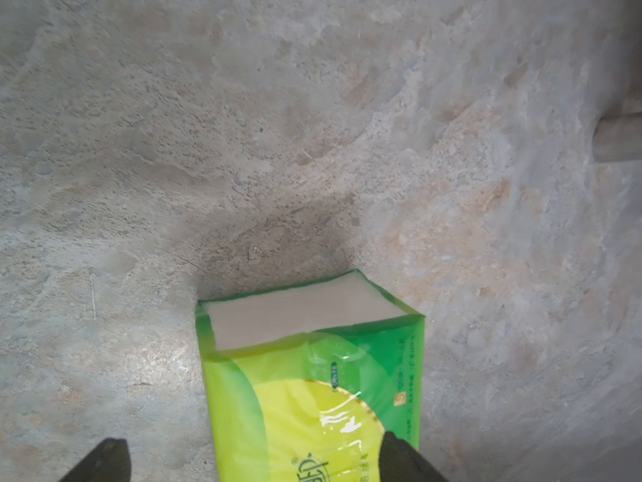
Operator: Is the spot at pixel x=583, y=160 nearer to the camera than the spot at pixel x=110, y=319, or the other way round?
Robot: spot at pixel x=110, y=319
Operator: Measure the straight-line distance from the spot at pixel x=50, y=345 to the spot at pixel x=583, y=160. (in mm) Number only.
Robot: 339
Operator: Let me know the depth of the spot at pixel x=531, y=321. (in mm) Number only.
Robot: 269
Operator: How far is the spot at pixel x=110, y=319 from the spot at pixel x=399, y=223? (in mm) Number only.
Robot: 171
Operator: how far is it the spot at pixel x=81, y=197 to the spot at pixel x=380, y=234
(in mm) Number only.
Robot: 161
Operator: Of the spot at pixel x=50, y=345 and the spot at pixel x=380, y=234, is the latter farther from the camera? Write 1 for yes and 0 for no.
Robot: 1
